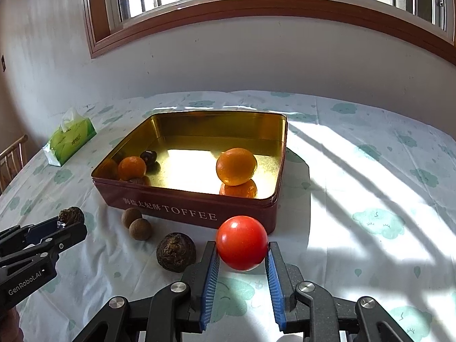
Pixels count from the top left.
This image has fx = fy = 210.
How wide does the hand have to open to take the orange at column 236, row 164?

Approx. 3.9cm

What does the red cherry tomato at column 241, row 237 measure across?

Approx. 2.8cm

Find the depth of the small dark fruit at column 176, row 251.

Approx. 17.0cm

